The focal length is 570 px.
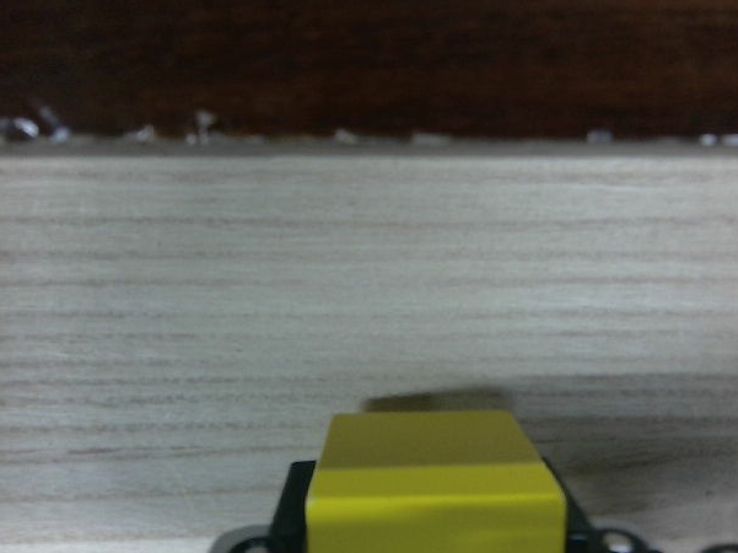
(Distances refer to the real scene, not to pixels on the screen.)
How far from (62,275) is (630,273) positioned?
0.157m

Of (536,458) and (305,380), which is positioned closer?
(536,458)

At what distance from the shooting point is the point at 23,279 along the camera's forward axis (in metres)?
0.153

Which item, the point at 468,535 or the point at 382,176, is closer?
the point at 468,535

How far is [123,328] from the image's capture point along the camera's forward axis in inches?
6.14

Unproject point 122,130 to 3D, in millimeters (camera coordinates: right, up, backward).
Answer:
(-64, 38, -149)

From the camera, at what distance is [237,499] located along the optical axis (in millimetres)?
164

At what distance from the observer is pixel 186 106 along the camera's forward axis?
0.486 feet

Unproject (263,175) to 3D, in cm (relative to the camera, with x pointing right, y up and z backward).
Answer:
(-2.8, 2.7, -15.2)

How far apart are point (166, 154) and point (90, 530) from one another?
0.109 metres

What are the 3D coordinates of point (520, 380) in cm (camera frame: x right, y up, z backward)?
(4.4, -3.0, -16.3)

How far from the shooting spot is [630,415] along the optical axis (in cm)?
16.6

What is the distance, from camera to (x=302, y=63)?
14.8cm

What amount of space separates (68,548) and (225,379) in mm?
68

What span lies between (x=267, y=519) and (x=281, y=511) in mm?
42

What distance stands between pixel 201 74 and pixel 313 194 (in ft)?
0.136

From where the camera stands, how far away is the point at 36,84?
0.476 ft

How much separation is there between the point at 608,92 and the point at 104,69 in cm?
13.2

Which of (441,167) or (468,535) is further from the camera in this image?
(441,167)

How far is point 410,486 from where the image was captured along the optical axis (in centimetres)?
11.8

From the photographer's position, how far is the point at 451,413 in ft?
0.499
